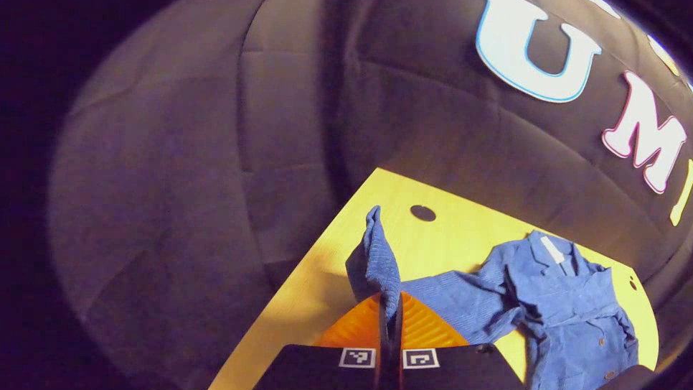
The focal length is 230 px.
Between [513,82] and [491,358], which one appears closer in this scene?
[491,358]

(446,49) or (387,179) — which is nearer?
(446,49)

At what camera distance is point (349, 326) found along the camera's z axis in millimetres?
96

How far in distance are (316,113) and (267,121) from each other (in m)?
0.124

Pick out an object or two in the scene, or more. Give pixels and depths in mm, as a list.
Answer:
- table [303, 288]: 270 mm

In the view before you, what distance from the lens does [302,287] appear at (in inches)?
10.66

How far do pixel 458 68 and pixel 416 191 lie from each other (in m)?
0.334

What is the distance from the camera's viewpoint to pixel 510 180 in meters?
0.445

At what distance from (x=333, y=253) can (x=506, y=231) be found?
405 mm

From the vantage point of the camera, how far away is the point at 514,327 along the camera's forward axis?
0.668 feet

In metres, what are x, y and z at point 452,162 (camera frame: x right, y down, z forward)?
(0.242, -0.091, 0.489)

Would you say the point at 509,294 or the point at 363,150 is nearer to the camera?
the point at 509,294

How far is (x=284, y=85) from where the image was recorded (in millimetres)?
482

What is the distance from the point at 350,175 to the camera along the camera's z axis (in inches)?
24.36

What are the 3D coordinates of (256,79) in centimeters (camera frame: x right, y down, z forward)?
(-22.5, -30.9, 44.9)

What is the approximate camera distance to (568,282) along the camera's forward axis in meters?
0.267

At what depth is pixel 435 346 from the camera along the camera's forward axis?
70 millimetres

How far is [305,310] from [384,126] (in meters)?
0.451
